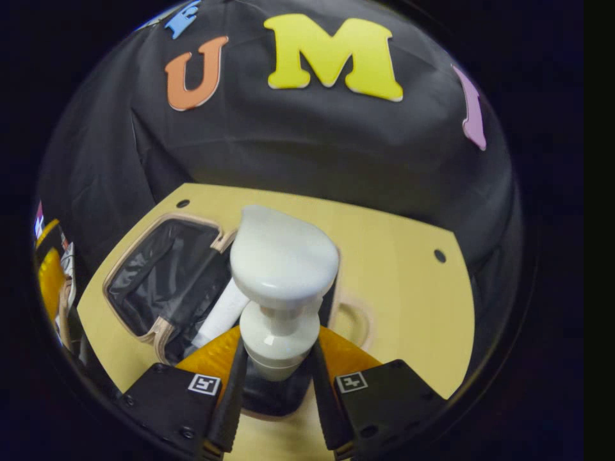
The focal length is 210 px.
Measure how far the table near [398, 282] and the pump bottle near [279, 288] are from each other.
15.3 in
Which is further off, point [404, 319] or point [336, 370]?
point [404, 319]
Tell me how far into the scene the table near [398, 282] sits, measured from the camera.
15.0 in
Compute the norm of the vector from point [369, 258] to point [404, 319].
6.8 in
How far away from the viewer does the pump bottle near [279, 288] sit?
2.5 in
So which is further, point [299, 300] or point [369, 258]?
point [369, 258]
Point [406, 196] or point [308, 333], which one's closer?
point [308, 333]
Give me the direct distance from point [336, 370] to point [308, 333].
1.2 in
